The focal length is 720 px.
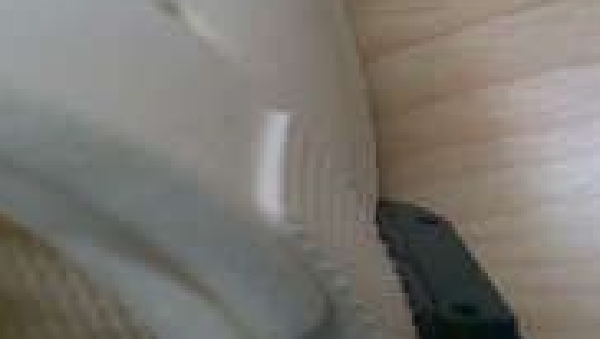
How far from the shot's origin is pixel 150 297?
0.206 ft

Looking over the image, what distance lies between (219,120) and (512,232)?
3.16 inches

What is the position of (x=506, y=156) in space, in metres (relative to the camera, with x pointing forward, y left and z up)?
(0.132, -0.037, 0.002)

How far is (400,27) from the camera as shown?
0.505ft

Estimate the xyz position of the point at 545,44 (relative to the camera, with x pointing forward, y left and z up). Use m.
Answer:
(0.134, -0.044, 0.022)

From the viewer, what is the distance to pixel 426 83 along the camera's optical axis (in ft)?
0.481

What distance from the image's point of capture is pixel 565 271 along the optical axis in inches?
4.75

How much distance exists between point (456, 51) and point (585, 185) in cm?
3.8

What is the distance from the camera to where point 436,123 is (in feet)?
0.468

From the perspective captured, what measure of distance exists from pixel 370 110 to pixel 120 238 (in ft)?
0.325

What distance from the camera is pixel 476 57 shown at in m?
0.141

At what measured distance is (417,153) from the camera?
14.4 centimetres

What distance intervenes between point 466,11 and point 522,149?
0.105 ft

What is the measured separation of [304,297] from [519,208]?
78 mm

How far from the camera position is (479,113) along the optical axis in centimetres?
13.8

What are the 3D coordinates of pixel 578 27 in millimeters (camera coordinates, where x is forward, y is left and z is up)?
(131, -49, 25)

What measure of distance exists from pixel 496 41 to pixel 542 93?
15 millimetres

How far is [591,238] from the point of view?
0.392 feet
